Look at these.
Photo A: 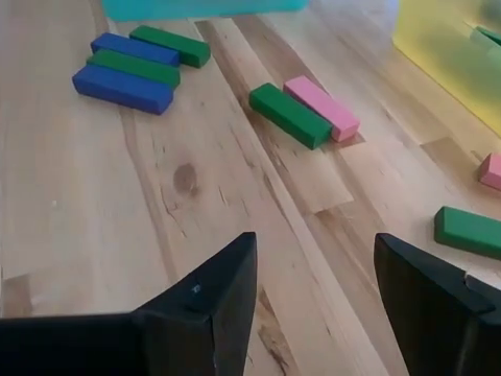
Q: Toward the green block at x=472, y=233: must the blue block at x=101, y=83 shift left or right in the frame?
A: right
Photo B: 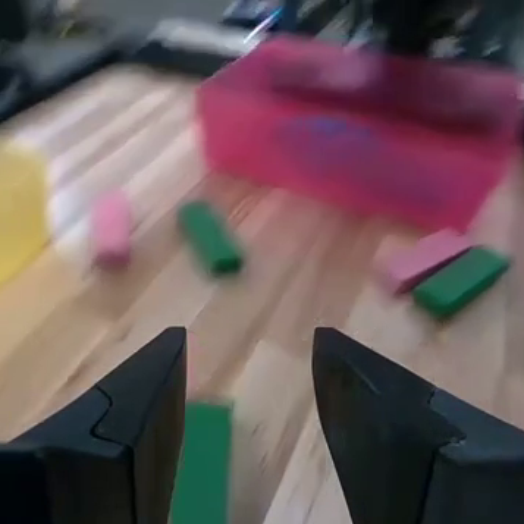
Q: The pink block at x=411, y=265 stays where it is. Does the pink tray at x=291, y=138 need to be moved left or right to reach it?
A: right
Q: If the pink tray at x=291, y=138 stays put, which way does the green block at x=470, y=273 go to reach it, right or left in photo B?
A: left
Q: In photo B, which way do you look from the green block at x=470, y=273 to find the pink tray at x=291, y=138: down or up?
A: up
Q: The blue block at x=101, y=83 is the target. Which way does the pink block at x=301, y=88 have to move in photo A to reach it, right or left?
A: left
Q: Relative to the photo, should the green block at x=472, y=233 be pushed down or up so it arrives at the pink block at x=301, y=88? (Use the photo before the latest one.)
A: up
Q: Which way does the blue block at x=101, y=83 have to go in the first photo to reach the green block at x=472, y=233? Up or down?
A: down
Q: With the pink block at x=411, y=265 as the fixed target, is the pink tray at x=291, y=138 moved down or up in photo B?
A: down
